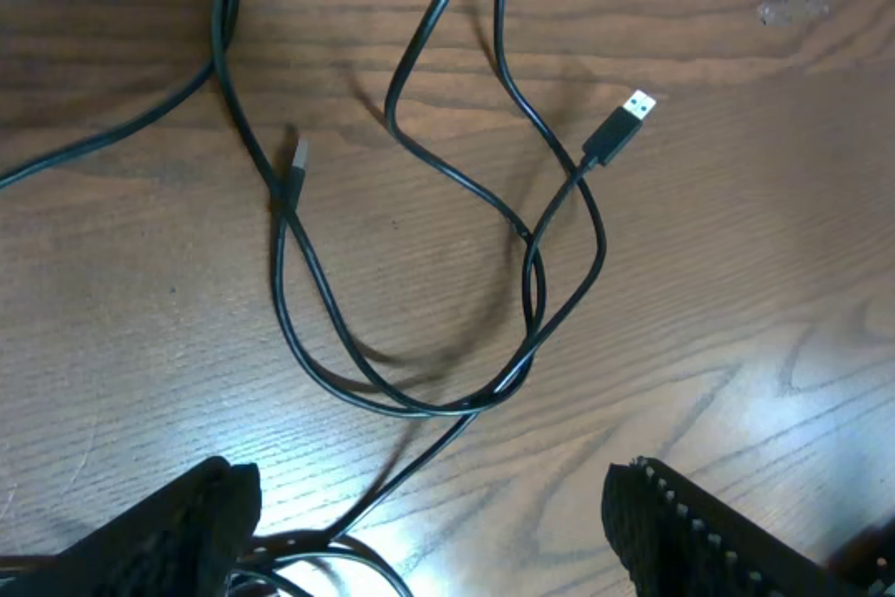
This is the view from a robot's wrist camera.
[INFO] finger-to-small connector near x=620, y=126 gap: 0.224 metres
